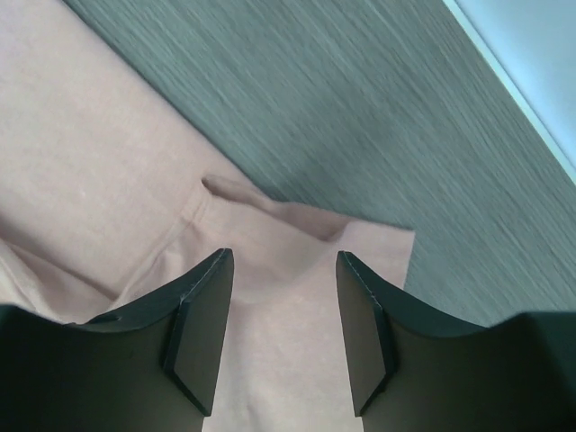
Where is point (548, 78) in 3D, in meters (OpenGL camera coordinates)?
(0.169, 0.089, -0.227)

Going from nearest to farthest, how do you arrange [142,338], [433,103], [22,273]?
1. [142,338]
2. [22,273]
3. [433,103]

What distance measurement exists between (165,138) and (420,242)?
0.583ft

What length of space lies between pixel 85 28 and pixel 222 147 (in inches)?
4.13

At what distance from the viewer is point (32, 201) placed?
213mm

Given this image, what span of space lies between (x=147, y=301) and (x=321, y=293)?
0.523 feet

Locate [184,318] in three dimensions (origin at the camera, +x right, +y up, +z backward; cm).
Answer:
(-2.4, -2.4, -8.1)

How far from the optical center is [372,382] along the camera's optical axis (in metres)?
0.085

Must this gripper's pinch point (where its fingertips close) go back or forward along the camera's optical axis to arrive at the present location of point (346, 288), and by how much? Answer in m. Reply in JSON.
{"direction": "back", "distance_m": 0.029}

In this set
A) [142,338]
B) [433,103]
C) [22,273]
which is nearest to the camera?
[142,338]

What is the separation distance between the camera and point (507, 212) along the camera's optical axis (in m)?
0.240

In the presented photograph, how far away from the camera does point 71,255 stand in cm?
21.8

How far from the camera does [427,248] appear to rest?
0.777 feet

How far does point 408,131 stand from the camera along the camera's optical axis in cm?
22.9

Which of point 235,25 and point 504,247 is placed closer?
point 235,25

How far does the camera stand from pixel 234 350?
0.233m

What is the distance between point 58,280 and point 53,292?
1.0 centimetres

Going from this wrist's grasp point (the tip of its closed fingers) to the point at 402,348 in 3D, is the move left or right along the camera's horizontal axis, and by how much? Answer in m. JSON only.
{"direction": "right", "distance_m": 0.023}

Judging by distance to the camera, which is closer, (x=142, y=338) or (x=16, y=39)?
(x=142, y=338)

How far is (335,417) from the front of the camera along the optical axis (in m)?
0.243

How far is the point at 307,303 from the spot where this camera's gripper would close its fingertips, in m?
0.094

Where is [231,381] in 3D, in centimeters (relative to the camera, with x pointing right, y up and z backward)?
(-3.9, -11.1, -23.4)

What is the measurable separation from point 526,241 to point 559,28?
0.135m

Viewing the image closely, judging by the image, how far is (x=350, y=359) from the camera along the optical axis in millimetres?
115

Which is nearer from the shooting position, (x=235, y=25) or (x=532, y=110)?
(x=235, y=25)

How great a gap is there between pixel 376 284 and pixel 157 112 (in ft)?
0.568

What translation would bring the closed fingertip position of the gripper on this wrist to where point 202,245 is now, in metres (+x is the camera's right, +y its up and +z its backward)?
(-0.052, -0.001, -0.075)
